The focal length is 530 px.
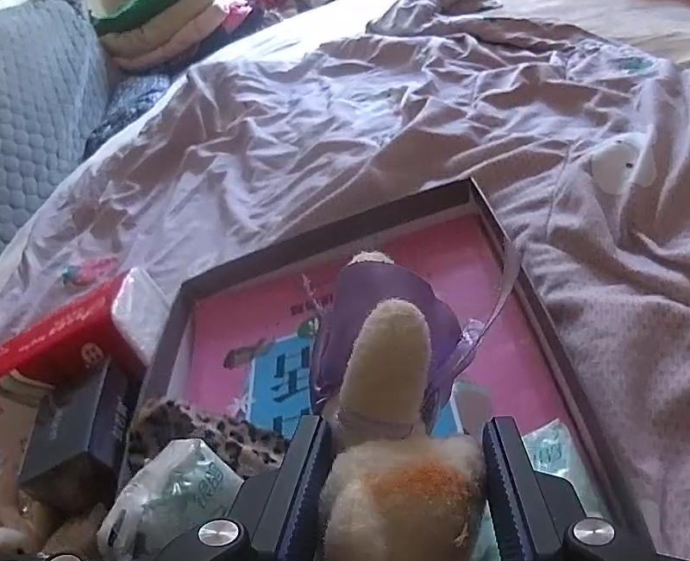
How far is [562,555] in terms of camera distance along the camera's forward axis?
2.77 inches

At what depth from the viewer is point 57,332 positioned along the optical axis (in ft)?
1.063

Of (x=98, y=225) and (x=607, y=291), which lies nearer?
(x=607, y=291)

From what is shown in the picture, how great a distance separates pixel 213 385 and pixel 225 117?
57.2cm

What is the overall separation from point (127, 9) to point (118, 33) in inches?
3.89

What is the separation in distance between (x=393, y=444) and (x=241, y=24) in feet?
6.729

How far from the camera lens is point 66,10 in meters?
1.591

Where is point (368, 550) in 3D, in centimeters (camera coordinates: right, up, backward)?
(0.3, -4.9, -8.9)

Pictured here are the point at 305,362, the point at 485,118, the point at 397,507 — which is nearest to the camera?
the point at 397,507

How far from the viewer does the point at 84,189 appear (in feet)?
2.583

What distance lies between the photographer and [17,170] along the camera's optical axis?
1113 millimetres

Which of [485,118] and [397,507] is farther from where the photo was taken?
[485,118]

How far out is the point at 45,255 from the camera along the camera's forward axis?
2.307 ft

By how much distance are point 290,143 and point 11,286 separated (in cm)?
45.9

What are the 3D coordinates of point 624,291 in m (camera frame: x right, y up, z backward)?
(0.139, -0.005, -0.241)

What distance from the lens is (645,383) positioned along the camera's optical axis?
199mm

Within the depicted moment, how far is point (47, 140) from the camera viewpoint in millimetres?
1259

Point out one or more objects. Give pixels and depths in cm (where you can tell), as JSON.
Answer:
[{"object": "purple dress", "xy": [423, 307]}, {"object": "cream plush toy", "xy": [397, 480], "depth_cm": 9.7}, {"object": "box", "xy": [532, 310]}]
